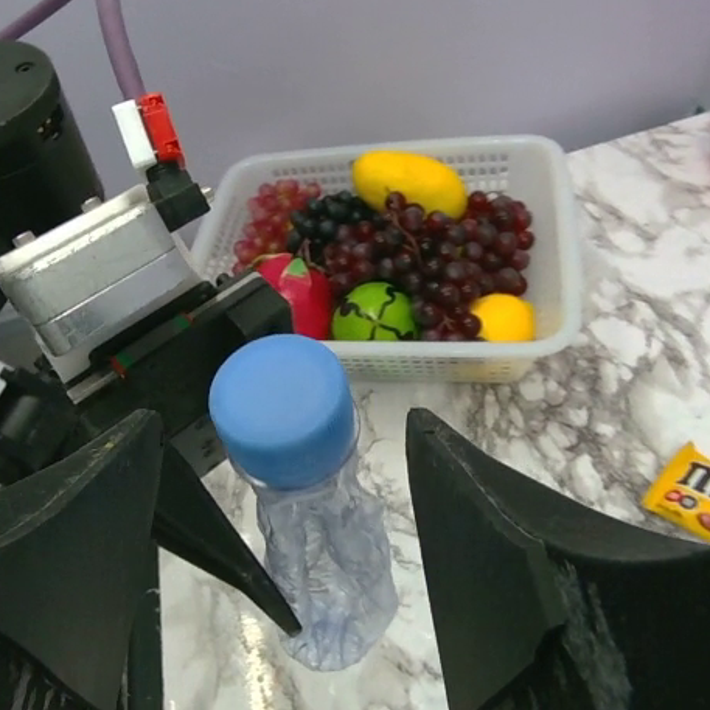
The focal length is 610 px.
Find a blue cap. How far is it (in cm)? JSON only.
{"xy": [280, 395], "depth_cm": 13.4}
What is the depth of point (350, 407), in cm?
13.8
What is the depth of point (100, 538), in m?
0.105
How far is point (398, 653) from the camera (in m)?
0.447
